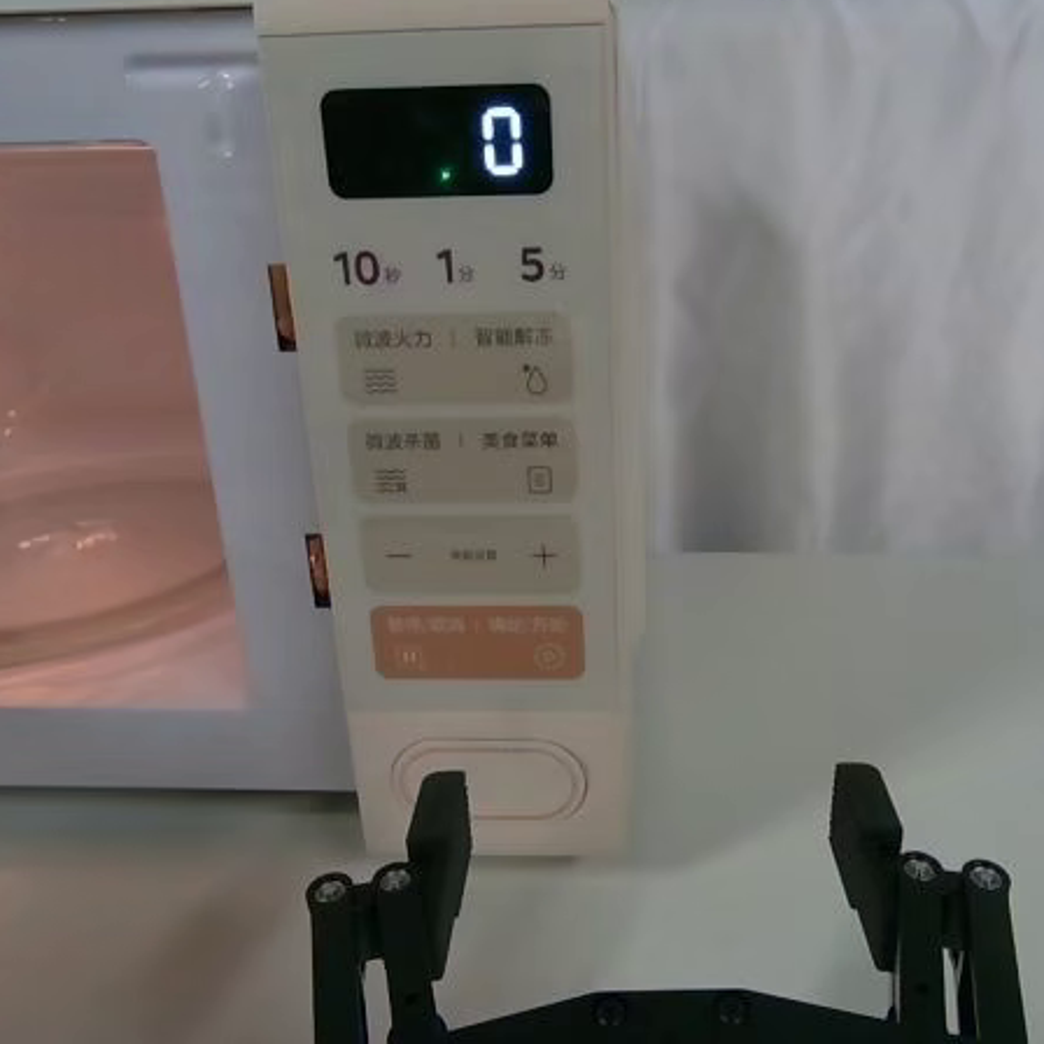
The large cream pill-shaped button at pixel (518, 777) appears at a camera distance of 0.271 m.
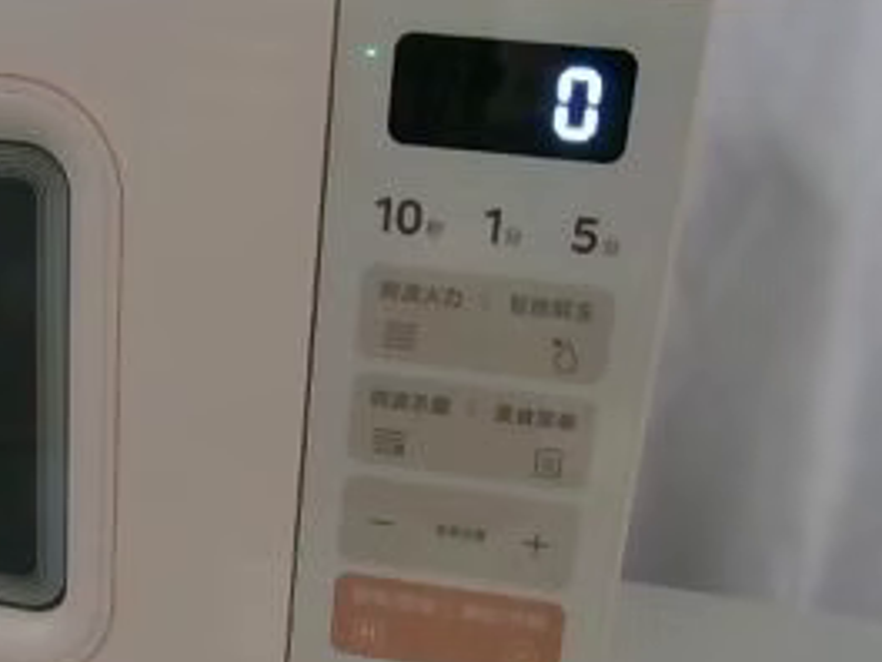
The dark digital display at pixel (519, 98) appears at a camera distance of 0.288 m.
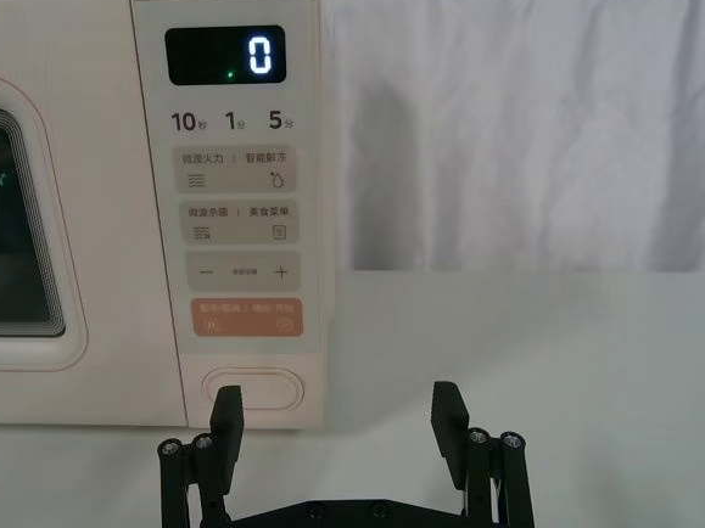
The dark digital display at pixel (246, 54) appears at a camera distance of 0.209 m.
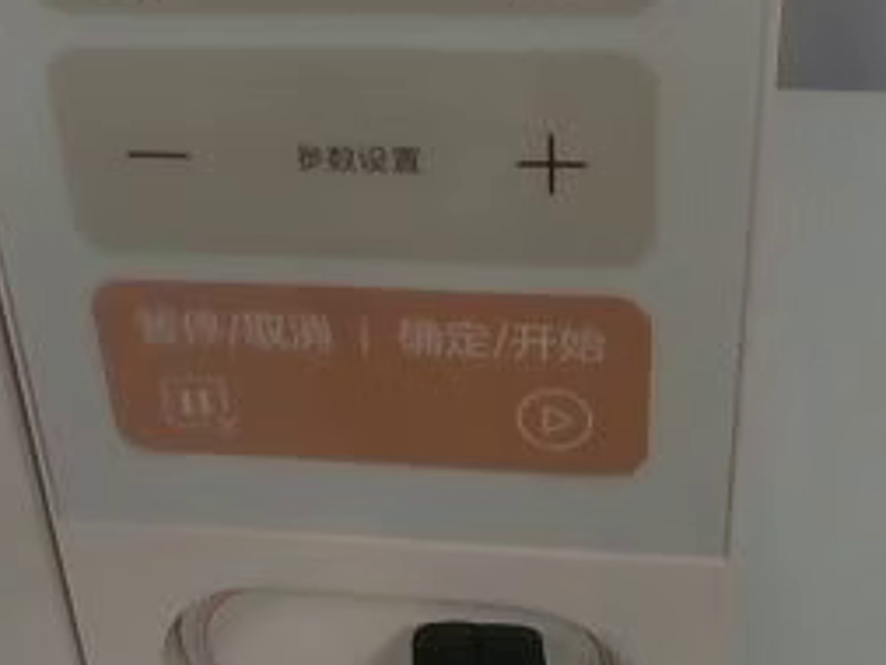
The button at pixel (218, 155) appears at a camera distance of 0.136 m.
